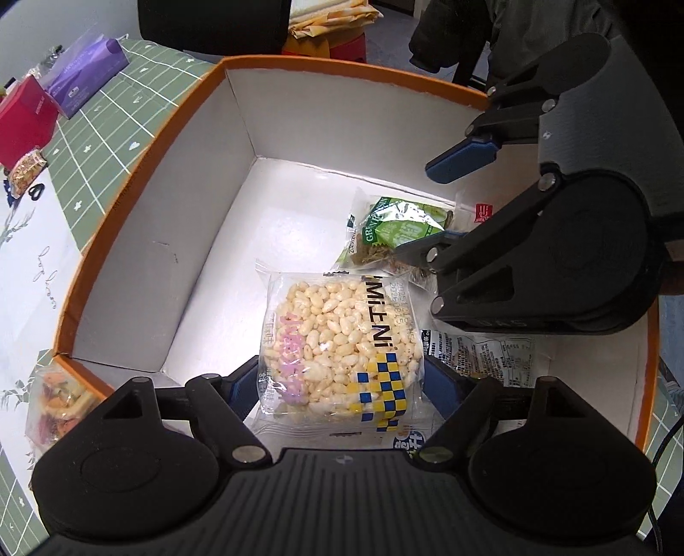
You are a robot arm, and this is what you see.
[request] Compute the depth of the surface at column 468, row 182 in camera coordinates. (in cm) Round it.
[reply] 22 cm
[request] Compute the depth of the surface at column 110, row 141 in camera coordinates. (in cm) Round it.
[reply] 31 cm
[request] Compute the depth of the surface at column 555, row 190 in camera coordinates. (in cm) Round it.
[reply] 8 cm
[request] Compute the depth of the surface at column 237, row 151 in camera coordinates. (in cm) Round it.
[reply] 24 cm
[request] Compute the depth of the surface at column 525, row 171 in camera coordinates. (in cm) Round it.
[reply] 18 cm
